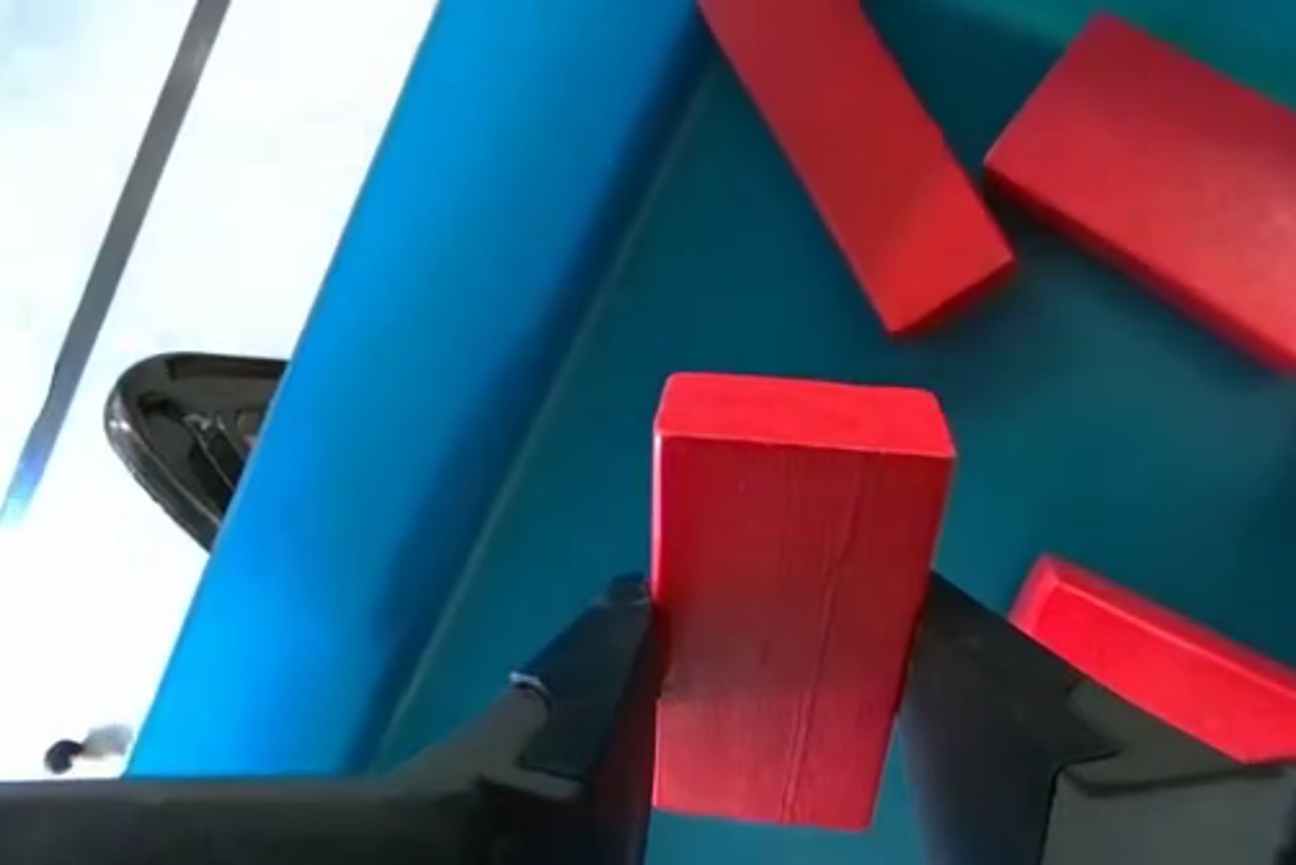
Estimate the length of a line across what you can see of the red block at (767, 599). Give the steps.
True span ~ 2.8 cm
Edges: (655, 592), (915, 610)
Apparent span = sqrt((915 - 655)**2 + (610 - 592)**2) = 261 px
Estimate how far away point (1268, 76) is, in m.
0.132
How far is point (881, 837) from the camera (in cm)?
16.4
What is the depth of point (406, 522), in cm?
17.4
